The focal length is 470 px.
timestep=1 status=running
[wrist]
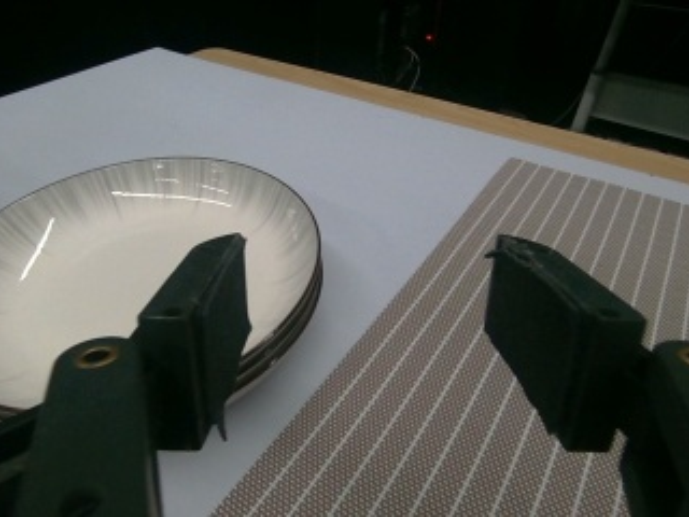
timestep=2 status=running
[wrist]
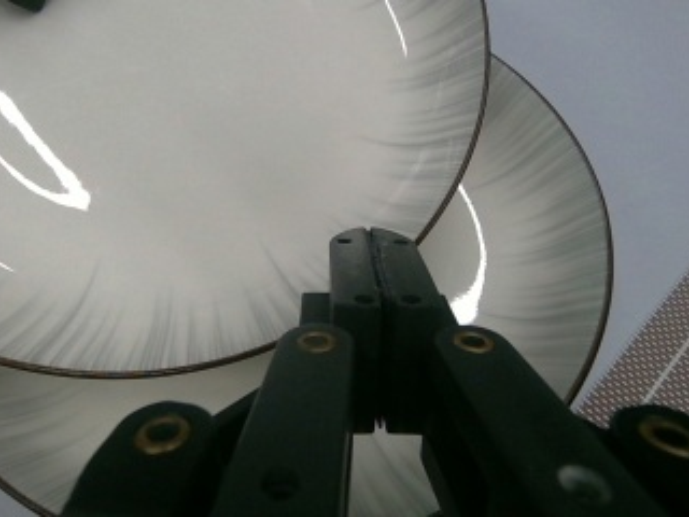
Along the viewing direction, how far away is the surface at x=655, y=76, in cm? 22.2 cm
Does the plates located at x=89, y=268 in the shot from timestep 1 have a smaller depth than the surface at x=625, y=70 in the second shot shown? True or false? False
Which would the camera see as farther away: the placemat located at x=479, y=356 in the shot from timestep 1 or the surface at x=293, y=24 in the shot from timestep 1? The surface at x=293, y=24 in the shot from timestep 1
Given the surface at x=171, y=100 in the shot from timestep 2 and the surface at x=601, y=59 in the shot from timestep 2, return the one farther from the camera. The surface at x=601, y=59 in the shot from timestep 2
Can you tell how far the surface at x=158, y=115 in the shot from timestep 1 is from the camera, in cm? 45.4 cm
